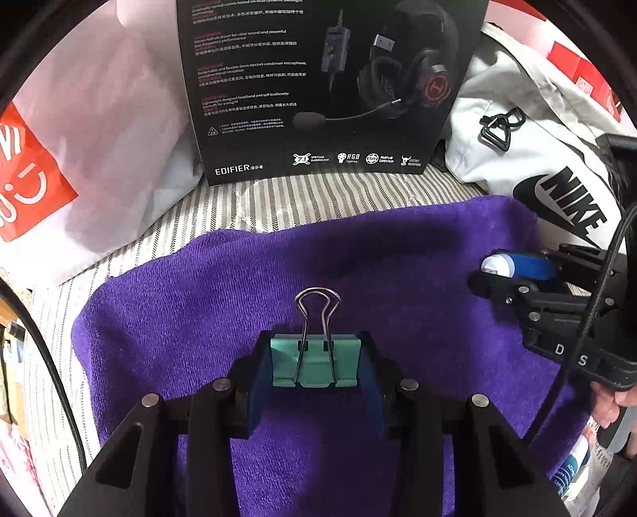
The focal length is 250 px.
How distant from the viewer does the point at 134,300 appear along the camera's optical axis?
0.335 ft

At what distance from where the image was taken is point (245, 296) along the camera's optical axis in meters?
0.123

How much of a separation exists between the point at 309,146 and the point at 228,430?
189mm

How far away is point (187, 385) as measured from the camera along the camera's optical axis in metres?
0.107

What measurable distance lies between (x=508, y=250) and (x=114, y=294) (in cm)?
27.4

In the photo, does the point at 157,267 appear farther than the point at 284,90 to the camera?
No

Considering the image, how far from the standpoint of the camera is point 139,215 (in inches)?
5.48

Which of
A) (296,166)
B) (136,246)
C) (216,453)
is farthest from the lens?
(296,166)

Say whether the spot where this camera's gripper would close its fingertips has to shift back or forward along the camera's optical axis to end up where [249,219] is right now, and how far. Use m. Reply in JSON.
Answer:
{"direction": "forward", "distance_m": 0.042}

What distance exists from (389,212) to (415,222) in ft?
0.063

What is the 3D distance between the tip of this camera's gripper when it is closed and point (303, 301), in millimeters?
22

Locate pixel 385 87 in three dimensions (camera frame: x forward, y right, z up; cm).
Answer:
(13.2, 5.1, 13.7)

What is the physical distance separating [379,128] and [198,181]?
6.13 inches

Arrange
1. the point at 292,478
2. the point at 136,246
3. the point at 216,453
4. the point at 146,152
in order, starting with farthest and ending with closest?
the point at 136,246
the point at 146,152
the point at 292,478
the point at 216,453

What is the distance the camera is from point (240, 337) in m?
0.122

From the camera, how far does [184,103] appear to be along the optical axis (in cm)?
12.0

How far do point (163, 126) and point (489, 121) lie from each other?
0.269 meters

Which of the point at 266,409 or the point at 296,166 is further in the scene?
the point at 296,166

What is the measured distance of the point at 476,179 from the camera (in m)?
0.196

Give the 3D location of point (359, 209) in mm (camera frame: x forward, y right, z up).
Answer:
(186, 35, 53)

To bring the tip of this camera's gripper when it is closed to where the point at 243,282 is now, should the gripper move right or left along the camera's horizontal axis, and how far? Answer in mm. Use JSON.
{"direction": "left", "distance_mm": 36}

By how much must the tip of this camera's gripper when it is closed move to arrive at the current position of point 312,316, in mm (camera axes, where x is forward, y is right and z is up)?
(1, -1, 13)

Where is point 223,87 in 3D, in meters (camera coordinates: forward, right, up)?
(0.114, -0.059, 0.121)

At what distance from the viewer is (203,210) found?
0.571 feet

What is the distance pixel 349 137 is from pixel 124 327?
0.665 feet

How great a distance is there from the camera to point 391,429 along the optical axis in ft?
0.200

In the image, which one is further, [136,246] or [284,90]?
[136,246]
